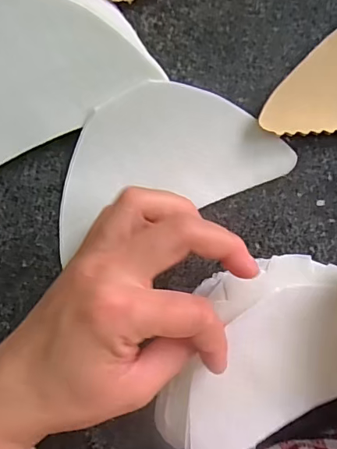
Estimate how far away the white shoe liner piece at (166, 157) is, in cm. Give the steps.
Opposite edges: (58, 246), (294, 151)
Real span ≈ 14.5 cm
Span in pixels = √((294 - 58)² + (246 - 151)²) = 254 px
Focal length ≈ 450 px
Depth = focal length · real span / span in pixels = 450 · 14.5 / 254 = 25.7 cm
